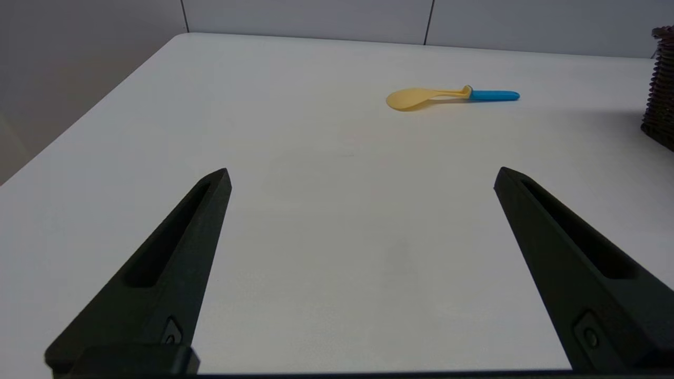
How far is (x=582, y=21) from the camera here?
0.566m

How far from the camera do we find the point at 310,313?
0.674 ft

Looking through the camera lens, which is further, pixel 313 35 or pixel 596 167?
pixel 313 35

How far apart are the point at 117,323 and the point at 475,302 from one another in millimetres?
204

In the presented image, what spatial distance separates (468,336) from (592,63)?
58.7 centimetres

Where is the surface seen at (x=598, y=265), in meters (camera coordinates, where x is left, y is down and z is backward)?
(-0.061, 0.017, -0.080)

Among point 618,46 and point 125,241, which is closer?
point 125,241

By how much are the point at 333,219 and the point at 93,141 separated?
0.254 meters

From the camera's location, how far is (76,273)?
21.8cm

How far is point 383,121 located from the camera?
385 mm

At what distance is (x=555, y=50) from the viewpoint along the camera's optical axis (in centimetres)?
59.5

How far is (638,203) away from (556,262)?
29.6cm

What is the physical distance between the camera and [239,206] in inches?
10.68

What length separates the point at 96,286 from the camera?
0.212 m

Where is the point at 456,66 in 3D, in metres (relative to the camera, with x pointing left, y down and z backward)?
(-0.177, -0.198, -0.523)

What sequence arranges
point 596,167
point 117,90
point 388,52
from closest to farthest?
point 596,167 < point 117,90 < point 388,52

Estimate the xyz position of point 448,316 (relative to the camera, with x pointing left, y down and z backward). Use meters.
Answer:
(-0.065, 0.075, -0.208)

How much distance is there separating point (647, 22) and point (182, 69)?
2.454 feet

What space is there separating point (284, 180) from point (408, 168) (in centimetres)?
11.6

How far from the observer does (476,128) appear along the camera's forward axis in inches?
15.04

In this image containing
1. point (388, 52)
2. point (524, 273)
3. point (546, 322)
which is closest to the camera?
point (546, 322)

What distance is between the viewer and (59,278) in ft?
0.705

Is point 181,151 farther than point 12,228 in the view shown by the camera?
Yes
